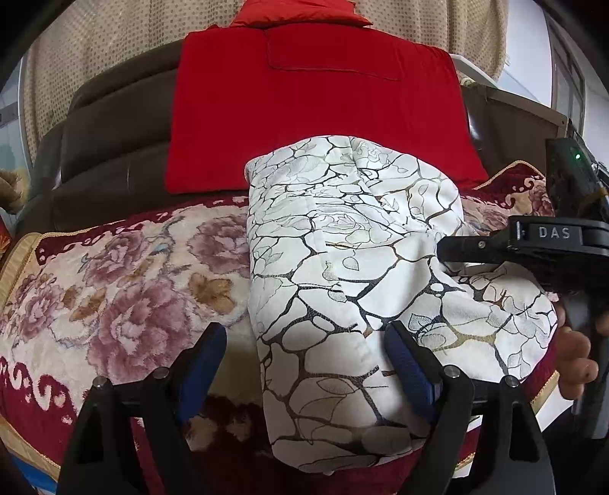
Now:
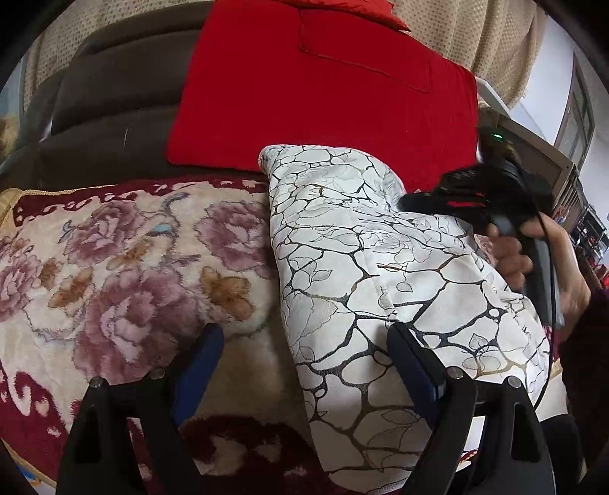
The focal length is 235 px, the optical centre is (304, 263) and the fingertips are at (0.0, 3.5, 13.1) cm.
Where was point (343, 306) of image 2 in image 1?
[288, 280]
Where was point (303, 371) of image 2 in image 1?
[259, 345]
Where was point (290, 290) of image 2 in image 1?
[253, 276]
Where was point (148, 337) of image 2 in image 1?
[144, 332]
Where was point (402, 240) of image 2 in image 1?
[360, 222]
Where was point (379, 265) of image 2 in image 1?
[328, 244]
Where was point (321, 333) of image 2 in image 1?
[268, 306]
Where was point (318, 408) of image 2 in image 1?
[266, 377]
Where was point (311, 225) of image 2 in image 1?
[273, 218]
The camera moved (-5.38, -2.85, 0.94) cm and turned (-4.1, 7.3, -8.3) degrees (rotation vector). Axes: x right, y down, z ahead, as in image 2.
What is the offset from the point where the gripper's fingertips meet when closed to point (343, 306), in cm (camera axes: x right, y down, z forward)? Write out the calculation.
Same point in image 1: (288, 280)
Lens distortion: small
Without the rotation = (288, 280) rotated by (4.1, -7.3, 8.3) degrees = (257, 259)
Shift in x = 257 − 343 = -86 px
Pixels from centre = 257 − 304 = -47 px
Depth = (focal length × move right − pixels from centre × move ahead) ÷ shift = (235 × (-5.38) − (-47) × 0.94) ÷ (-86) = (-1264.3 − (-44.18)) ÷ (-86) = -1220.12 ÷ (-86) = 14.2 cm
Right of the camera = (x − centre x) × depth ÷ focal length = (343 − 304) × 14.2 ÷ 235 = 2.4 cm
Down from the camera = (y − centre y) × depth ÷ focal length = (306 − 263) × 14.2 ÷ 235 = 2.6 cm
From the fingertips = (right, down, depth) − fingertips = (2.4, 2.6, 14.2) − (0.0, 3.5, 13.1) = (2.4, -0.9, 1.1) cm
Between the fingers? maybe
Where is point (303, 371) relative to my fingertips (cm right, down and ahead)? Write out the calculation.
Same point in image 1: (259, 345)
Lens distortion: small
Without the rotation = (259, 345) rotated by (4.1, -7.3, 8.3) degrees = (218, 320)
Shift in x = 218 − 303 = -85 px
Pixels from centre = 218 − 304 = -86 px
Depth = (focal length × move right − pixels from centre × move ahead) ÷ shift = (235 × (-5.38) − (-86) × 0.94) ÷ (-85) = (-1264.3 − (-80.84)) ÷ (-85) = -1183.46 ÷ (-85) = 13.9 cm
Right of the camera ≈ -0.1 cm
Down from the camera ≈ 6.9 cm
From the fingertips = (right, down, depth) − fingertips = (-0.1, 6.9, 13.9) − (0.0, 3.5, 13.1) = (-0.1, 3.4, 0.8) cm
Between the fingers? no
